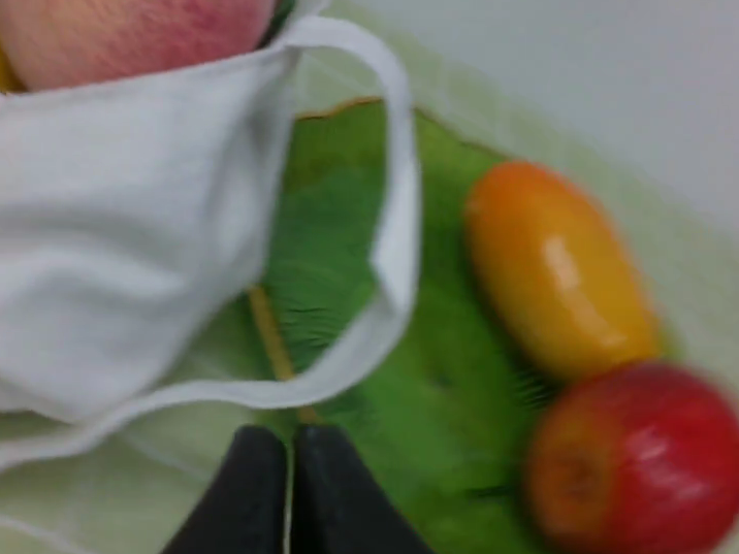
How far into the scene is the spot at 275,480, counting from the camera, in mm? The camera is 98 millimeters from the spot at 275,480.
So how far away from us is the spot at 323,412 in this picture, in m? I'd say 0.34 meters.
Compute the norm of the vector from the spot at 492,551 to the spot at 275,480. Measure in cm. Roughly 27 centimeters in a straight line.
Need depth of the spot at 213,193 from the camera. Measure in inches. Maybe 9 inches.
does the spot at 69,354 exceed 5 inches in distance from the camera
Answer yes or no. yes
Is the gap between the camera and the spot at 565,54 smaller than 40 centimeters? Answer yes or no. no
